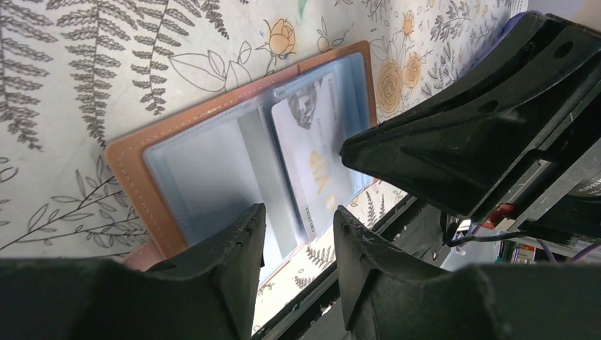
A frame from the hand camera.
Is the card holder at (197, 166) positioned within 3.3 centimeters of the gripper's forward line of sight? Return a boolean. false
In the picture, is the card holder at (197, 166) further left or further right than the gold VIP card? left
